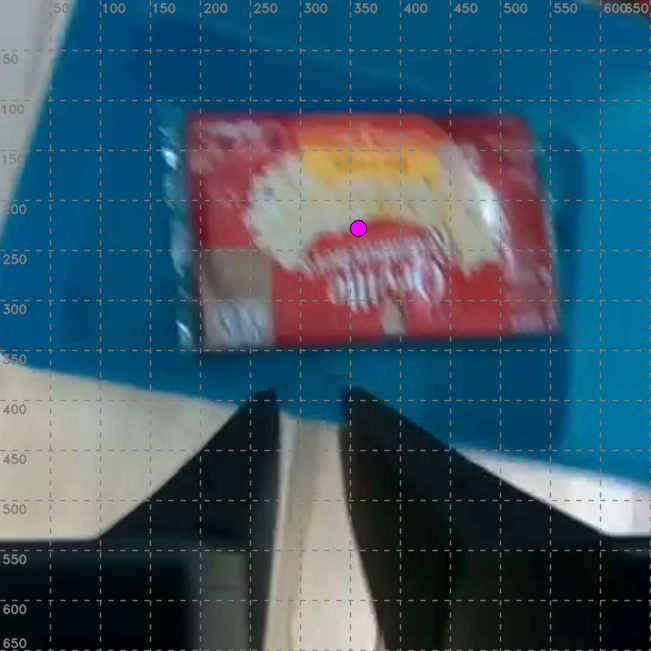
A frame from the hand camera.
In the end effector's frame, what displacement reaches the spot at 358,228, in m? Estimate: 0.028 m right, 0.005 m up and 0.149 m forward.
